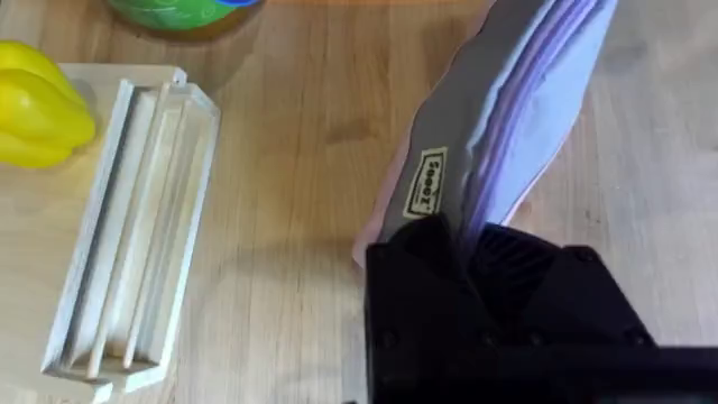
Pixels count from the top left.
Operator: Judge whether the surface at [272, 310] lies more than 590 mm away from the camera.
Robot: no
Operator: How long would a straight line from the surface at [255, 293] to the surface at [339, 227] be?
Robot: 70 mm
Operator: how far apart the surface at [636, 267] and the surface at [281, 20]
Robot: 299 mm
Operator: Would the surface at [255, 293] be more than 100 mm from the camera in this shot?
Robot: yes
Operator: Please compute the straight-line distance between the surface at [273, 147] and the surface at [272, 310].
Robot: 112 mm
